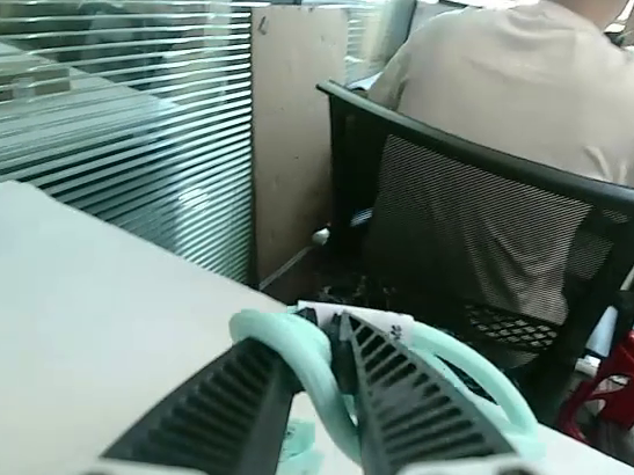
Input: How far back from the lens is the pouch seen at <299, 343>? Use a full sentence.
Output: Judging by eye, the pouch seen at <299, 343> is 12.0 cm from the camera.
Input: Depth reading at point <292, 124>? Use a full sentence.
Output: The range from the camera to point <292, 124> is 142.9 cm.
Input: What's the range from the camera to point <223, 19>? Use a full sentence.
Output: The image puts point <223, 19> at a depth of 118.4 cm.
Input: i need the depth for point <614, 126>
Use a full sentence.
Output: The image puts point <614, 126> at a depth of 82.0 cm.
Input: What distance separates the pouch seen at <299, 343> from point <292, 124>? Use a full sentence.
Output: The distance from the pouch seen at <299, 343> to point <292, 124> is 135.2 cm.
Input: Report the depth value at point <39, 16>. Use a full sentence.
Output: The range from the camera to point <39, 16> is 83.8 cm.
